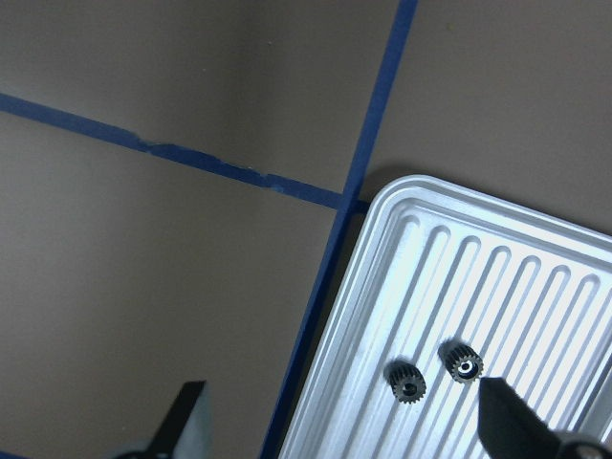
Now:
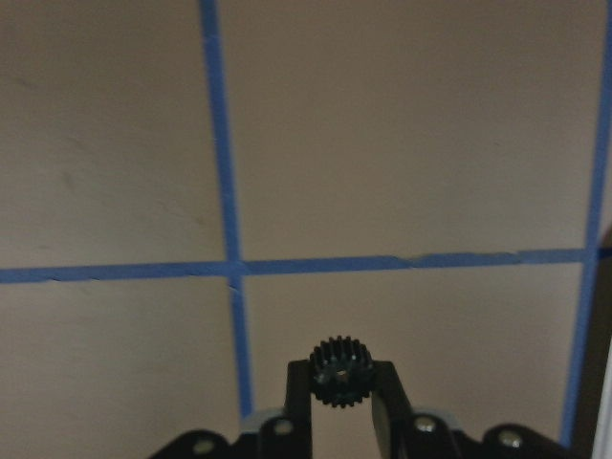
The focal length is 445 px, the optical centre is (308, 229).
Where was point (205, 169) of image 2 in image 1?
out of view
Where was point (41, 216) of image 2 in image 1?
out of view
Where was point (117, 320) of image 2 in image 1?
out of view
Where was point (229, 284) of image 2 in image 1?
out of view
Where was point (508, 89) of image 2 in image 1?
out of view
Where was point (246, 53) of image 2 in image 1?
out of view
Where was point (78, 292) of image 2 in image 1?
out of view
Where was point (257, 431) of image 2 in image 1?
on the gripper
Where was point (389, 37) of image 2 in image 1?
out of view
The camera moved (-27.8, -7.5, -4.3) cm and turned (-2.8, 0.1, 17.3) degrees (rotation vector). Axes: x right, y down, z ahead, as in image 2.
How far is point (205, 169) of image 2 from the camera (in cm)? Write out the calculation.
Match in image 1: out of view, so can't triangulate
Estimated depth ≈ 30.0 cm
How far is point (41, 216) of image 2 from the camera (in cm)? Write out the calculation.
Match in image 1: out of view, so can't triangulate
Estimated depth ≈ 30.0 cm
